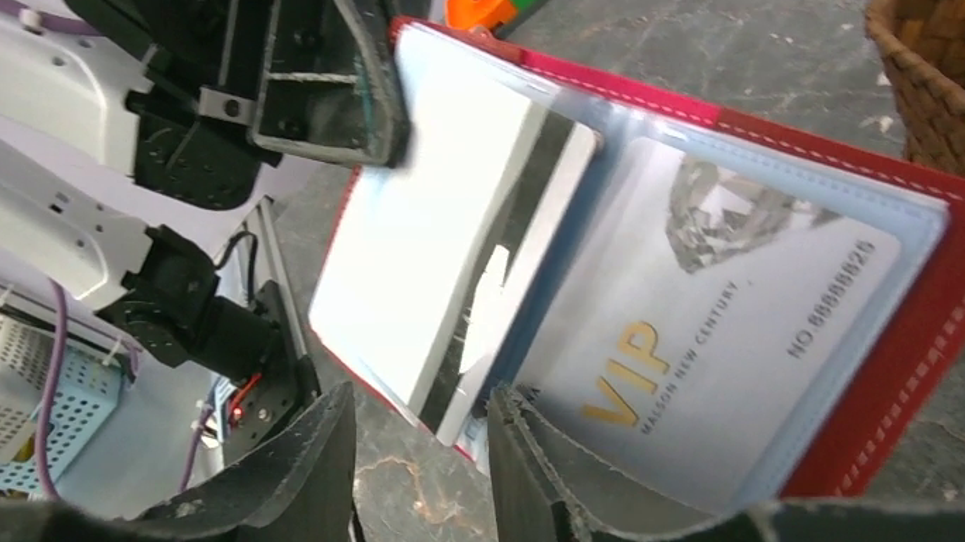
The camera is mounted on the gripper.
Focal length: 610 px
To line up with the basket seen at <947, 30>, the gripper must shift right.
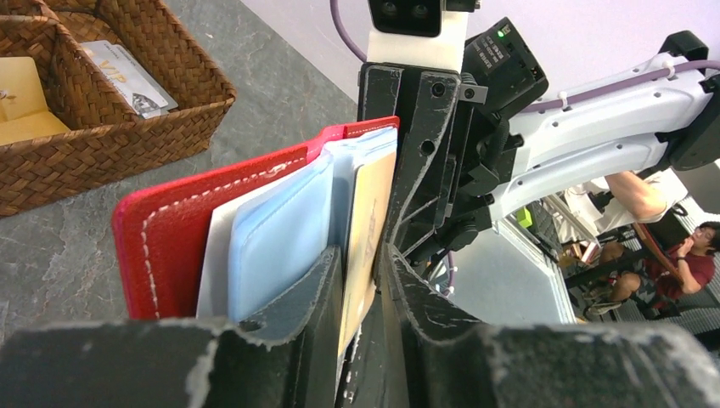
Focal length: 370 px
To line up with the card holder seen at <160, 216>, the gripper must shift left.
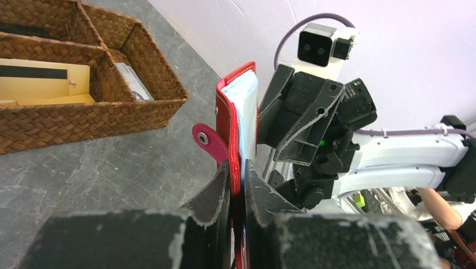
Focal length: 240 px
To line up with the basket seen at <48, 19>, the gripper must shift left.
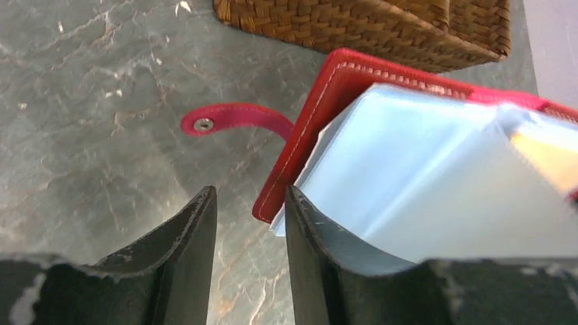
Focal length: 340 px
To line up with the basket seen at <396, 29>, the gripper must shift right.
